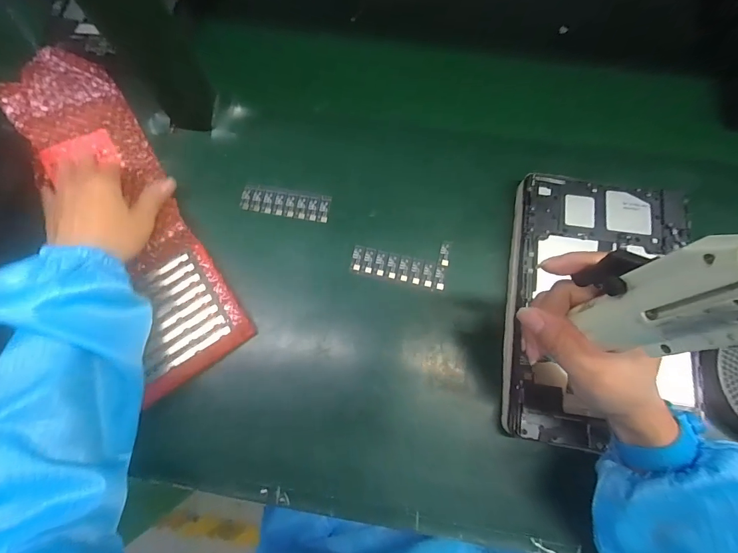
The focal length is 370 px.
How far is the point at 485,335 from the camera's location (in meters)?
0.35

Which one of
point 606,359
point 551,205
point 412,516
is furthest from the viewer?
point 551,205

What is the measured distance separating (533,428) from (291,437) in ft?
0.68

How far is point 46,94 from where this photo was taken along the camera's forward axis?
16.43 inches

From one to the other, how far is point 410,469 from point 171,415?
21.8 centimetres

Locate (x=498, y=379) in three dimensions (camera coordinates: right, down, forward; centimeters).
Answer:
(11.9, 9.4, 33.7)

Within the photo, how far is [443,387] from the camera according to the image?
1.112 feet

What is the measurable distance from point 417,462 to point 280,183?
0.31m

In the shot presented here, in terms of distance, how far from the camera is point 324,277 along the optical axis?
1.205ft

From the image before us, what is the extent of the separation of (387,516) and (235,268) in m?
0.27

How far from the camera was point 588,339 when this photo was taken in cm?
21.5

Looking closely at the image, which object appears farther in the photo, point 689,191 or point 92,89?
point 92,89

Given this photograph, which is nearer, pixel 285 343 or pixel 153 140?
pixel 285 343

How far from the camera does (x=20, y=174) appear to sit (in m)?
0.36

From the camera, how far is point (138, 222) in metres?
0.34

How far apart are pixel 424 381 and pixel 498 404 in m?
0.07

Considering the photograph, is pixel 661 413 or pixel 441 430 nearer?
pixel 661 413

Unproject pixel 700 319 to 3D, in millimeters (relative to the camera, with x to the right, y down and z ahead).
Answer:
(136, 18, 152)

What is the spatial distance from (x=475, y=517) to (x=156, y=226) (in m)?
0.39

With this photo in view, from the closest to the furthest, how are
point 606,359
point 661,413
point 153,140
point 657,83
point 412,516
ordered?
1. point 606,359
2. point 661,413
3. point 412,516
4. point 153,140
5. point 657,83

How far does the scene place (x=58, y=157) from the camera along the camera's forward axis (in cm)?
38.6

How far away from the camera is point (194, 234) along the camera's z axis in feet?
1.22

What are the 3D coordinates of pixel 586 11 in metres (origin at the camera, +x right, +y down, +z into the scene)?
(0.310, -0.377, 0.525)
